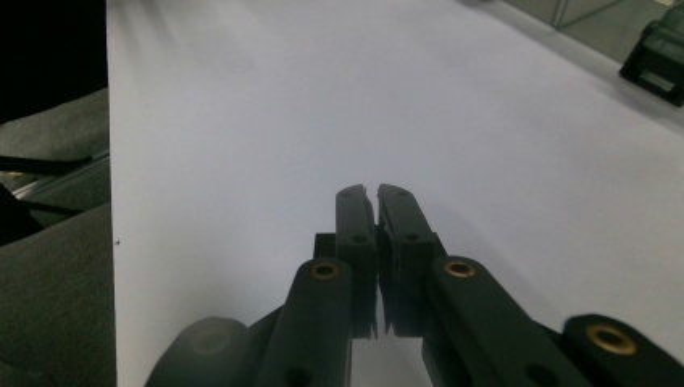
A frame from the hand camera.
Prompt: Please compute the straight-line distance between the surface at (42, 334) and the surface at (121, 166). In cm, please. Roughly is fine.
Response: About 15 centimeters.

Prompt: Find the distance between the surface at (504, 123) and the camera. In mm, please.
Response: About 156 millimeters.

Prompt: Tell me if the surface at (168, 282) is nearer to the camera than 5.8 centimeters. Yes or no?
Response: No.

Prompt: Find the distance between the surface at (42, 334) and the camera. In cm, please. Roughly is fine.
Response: About 24 centimeters.

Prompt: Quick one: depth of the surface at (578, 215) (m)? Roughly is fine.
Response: About 0.13 meters.

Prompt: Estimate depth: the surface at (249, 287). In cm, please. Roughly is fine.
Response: About 13 centimeters.

